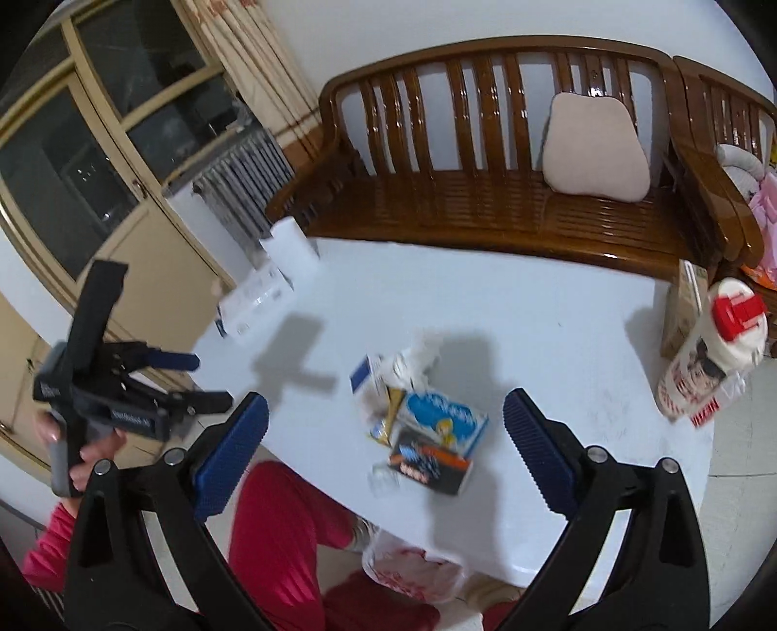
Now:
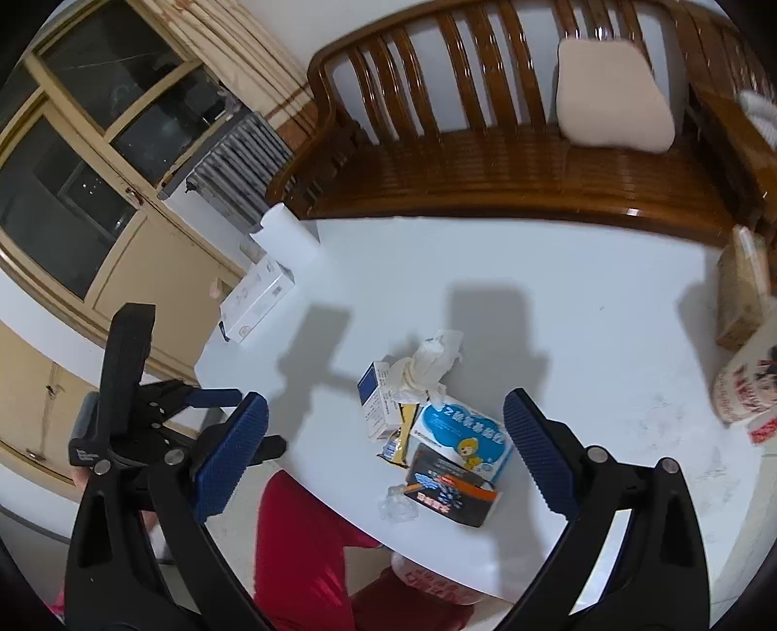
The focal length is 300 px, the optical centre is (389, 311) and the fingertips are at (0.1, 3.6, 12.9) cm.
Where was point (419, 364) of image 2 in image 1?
[406, 359]
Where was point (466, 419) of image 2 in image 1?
[444, 405]
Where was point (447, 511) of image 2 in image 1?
[426, 481]
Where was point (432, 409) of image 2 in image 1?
[415, 397]
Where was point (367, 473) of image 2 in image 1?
[353, 453]
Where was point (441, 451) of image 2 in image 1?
[421, 430]
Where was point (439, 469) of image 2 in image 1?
[420, 443]
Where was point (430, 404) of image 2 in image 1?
[414, 392]
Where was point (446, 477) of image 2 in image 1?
[426, 449]
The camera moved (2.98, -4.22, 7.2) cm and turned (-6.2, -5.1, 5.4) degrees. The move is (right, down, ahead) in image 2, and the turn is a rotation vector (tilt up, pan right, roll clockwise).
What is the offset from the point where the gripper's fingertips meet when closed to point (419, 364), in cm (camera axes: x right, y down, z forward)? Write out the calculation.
Match in image 1: (406, 359)
Lens distortion: small
Without the rotation = (406, 359) rotated by (6.2, 5.1, -5.4) degrees = (436, 323)
Disparity in y = 323 − 364 = -41 px
Pixels from centre = 323 − 311 = 12 px
Depth = (focal length × move down − pixels from centre × move ahead) ÷ disparity = (300 × (-4.22) − 12 × 7.2) ÷ (-41) = (-1266 − 86.4) ÷ (-41) = -1352.4 ÷ (-41) = 33.0 cm
Right of the camera = (x − centre x) × depth ÷ focal length = (419 − 389) × 33.0 ÷ 300 = 3.3 cm
Down from the camera = (y − centre y) × depth ÷ focal length = (364 − 311) × 33.0 ÷ 300 = 5.8 cm
Offset = (right, down, depth) − fingertips = (3.3, 5.8, 33.0) − (0.1, 3.6, 12.9) = (3.2, 2.2, 20.1) cm
Between the fingers? no
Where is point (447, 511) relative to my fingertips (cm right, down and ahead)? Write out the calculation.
Match in image 1: (426, 481)
Lens distortion: too large to triangulate
Estimated depth ≈ 24.0 cm
Right of the camera ≈ 5.6 cm
Down from the camera ≈ 19.5 cm
Offset = (right, down, depth) − fingertips = (5.6, 19.5, 24.0) − (0.1, 3.6, 12.9) = (5.5, 15.9, 11.1) cm
Between the fingers? no
